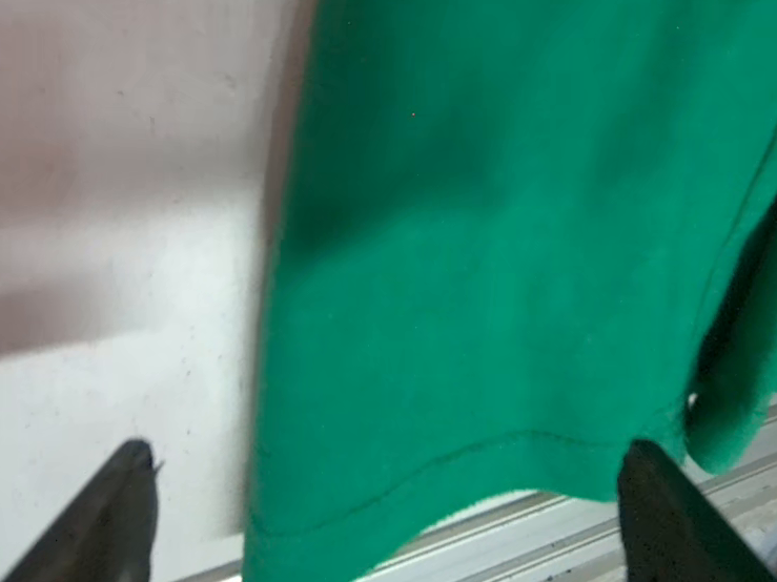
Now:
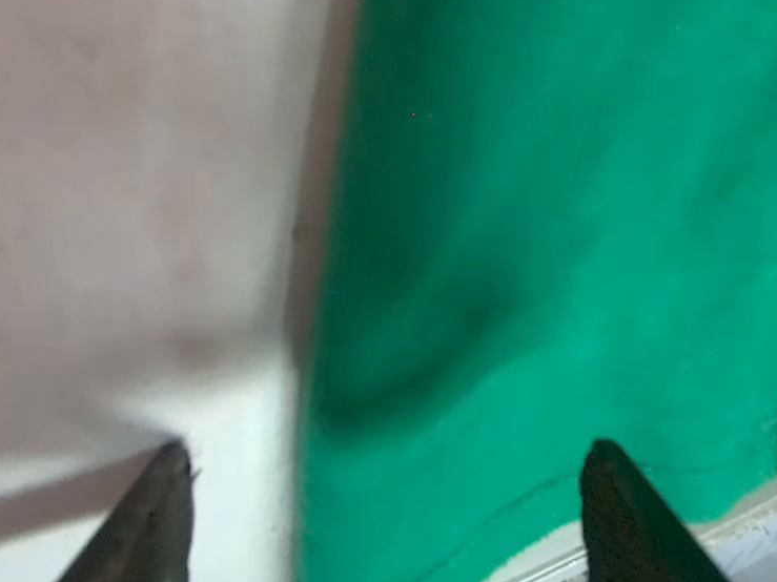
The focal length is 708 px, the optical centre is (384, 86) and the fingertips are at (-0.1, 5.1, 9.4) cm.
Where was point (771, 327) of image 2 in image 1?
[664, 311]
